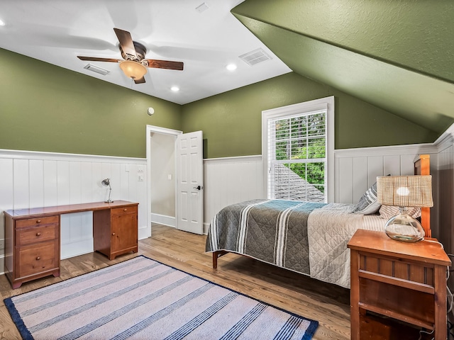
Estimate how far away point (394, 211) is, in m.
2.030
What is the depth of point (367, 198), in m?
2.293
